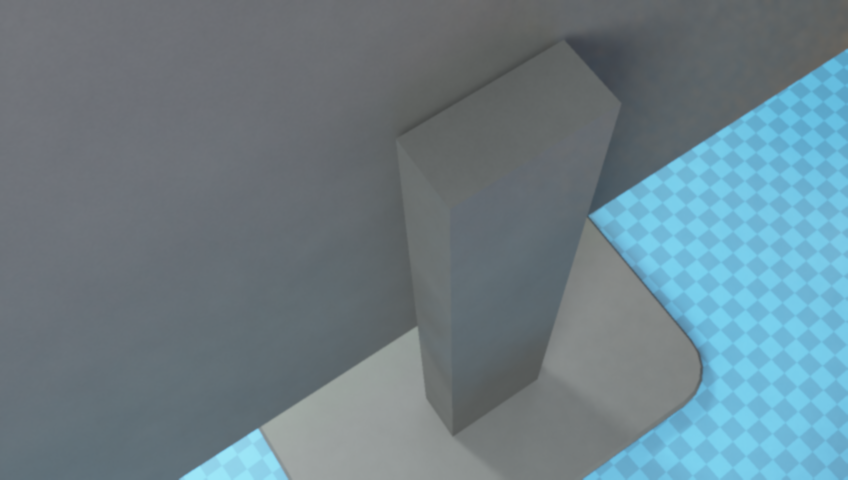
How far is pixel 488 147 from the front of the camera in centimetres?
23.8

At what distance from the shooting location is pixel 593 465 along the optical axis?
0.469 meters

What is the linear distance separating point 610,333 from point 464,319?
202 millimetres

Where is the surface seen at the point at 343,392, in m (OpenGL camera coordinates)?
(-0.043, -0.081, -0.489)

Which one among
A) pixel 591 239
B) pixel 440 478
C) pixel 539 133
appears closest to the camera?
pixel 539 133

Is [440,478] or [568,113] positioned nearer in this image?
[568,113]

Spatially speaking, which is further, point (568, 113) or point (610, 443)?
point (610, 443)

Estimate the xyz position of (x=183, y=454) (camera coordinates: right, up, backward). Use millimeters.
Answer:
(-89, -80, -340)

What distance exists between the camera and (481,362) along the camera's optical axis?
38.3 centimetres

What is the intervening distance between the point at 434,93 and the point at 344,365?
0.534 ft

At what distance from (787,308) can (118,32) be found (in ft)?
1.453

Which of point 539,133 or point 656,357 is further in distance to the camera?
point 656,357

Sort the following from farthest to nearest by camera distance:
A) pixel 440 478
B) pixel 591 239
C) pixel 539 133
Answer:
1. pixel 591 239
2. pixel 440 478
3. pixel 539 133

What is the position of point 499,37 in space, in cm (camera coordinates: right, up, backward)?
(1.9, 5.1, -23.3)

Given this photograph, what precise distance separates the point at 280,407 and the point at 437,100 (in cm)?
17.2

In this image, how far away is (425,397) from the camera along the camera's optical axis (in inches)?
19.14

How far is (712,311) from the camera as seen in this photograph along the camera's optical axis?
1.677 ft

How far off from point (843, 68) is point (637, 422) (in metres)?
0.271

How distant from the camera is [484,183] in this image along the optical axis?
0.234 metres

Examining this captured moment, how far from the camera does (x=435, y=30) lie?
213mm

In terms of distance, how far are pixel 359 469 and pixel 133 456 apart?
0.178 m

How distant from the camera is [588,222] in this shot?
525 mm

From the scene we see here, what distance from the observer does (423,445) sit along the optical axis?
0.476m
